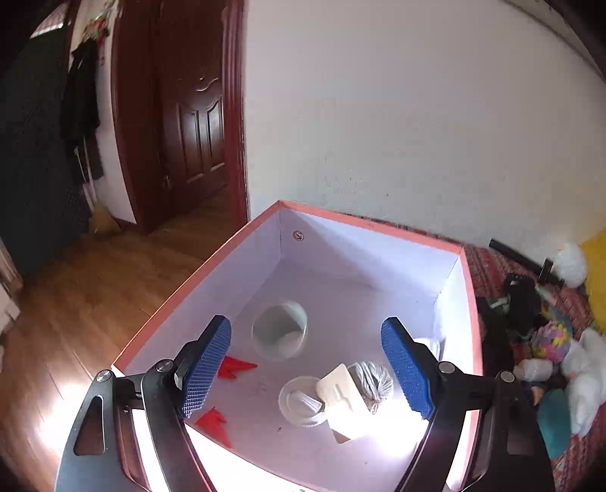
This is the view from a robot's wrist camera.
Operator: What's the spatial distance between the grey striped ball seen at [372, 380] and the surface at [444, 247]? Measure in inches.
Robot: 9.1
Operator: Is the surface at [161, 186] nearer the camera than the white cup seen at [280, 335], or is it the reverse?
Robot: white cup seen at [280, 335]
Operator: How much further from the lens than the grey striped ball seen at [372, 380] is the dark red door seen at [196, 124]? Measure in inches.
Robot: 45.6
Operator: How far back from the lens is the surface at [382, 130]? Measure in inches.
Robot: 22.3
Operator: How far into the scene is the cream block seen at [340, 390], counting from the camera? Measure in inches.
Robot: 8.8
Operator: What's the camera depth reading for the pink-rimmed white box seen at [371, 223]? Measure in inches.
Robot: 14.2
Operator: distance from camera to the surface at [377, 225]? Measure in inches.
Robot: 14.1
